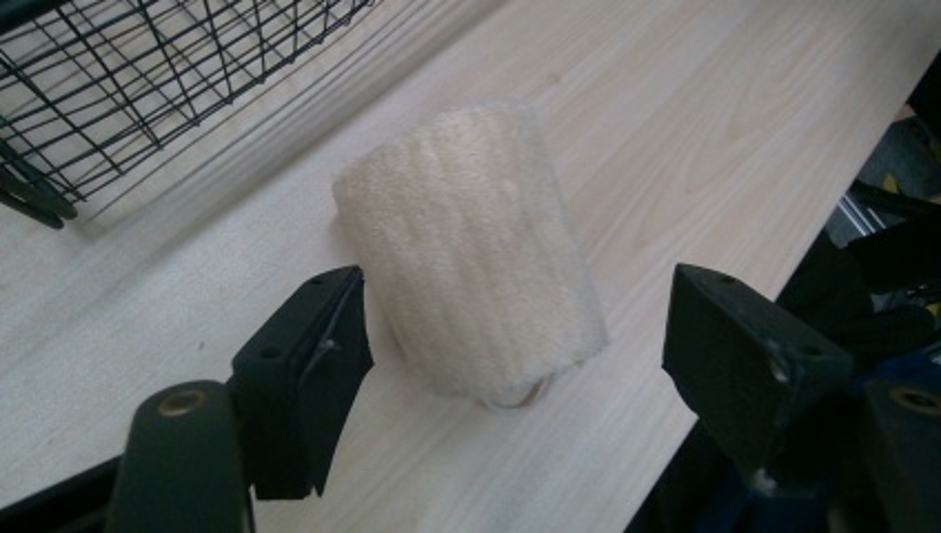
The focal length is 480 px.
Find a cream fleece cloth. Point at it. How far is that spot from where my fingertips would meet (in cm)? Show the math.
Where the fingertips would meet: at (511, 298), depth: about 11.4 cm
Cream fleece cloth: at (456, 225), depth: about 12.4 cm
Forward = object depth - fingertip depth = 12.4 - 11.4 = 1.0 cm
Right of the fingertips: about -1.3 cm
Down from the fingertips: about -1.8 cm
Straight-line distance = sqrt(forward^2 + right^2 + down^2) = sqrt(1.0^2 + (-1.3)^2 + (-1.8)^2) = 2.4 cm
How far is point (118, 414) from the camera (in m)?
0.143
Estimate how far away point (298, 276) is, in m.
0.165
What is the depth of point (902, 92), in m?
0.295
